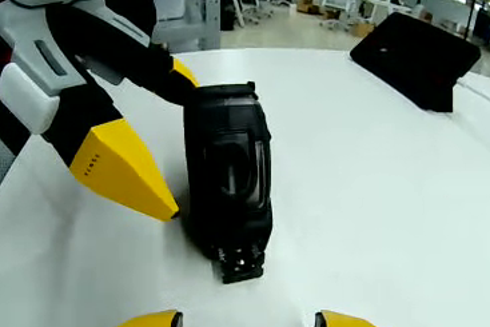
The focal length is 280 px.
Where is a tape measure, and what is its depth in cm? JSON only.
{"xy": [226, 167], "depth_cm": 13.7}
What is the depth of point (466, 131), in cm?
32.5
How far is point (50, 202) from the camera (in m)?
0.20
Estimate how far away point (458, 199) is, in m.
0.22
